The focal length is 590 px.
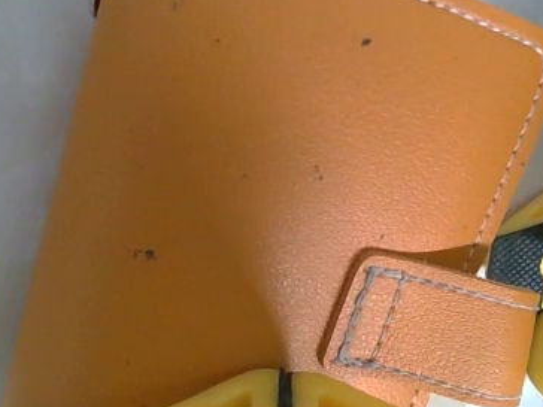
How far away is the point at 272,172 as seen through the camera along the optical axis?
86 mm

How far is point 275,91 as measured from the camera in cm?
8.3

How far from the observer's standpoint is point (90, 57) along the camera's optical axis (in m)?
0.081

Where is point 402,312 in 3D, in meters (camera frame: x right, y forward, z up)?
(0.021, 0.095, -0.018)

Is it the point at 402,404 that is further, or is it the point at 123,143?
the point at 402,404

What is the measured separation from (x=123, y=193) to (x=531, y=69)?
0.066 metres

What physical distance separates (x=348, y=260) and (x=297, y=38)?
0.114 ft

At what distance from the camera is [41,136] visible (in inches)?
3.51

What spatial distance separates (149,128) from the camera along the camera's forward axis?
3.18 inches

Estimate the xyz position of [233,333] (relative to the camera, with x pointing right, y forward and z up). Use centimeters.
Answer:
(-0.6, 9.0, -2.0)

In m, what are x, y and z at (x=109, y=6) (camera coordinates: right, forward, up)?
(-0.022, 0.078, 0.026)

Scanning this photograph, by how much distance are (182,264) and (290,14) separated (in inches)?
1.53

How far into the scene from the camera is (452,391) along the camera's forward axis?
0.101m

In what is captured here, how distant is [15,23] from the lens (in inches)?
3.27

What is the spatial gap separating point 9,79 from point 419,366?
78 mm

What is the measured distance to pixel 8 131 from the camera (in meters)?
0.087

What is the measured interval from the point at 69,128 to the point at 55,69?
0.036 ft

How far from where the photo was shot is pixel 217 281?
0.088 meters
